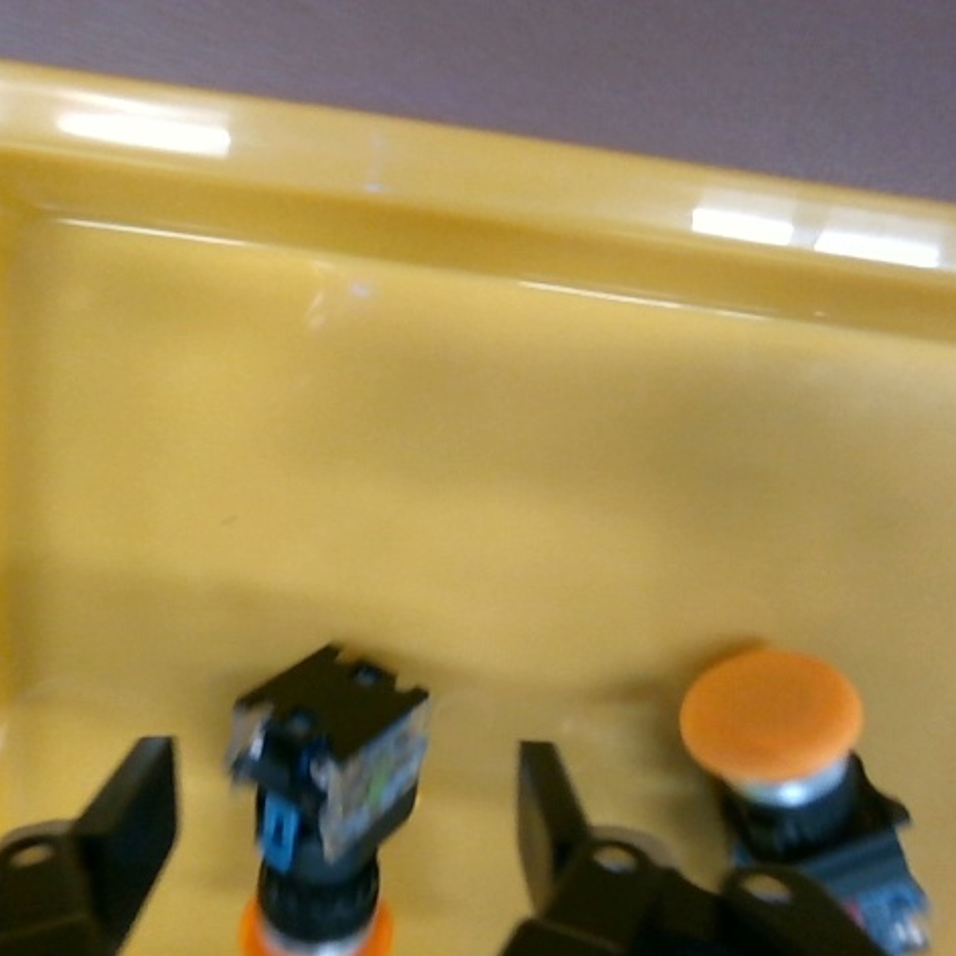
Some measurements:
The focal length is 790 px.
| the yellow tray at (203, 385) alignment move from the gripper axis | left 33 mm, up 81 mm |
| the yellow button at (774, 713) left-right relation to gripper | right |
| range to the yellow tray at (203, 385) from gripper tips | 90 mm |
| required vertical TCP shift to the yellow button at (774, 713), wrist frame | up 7 mm |
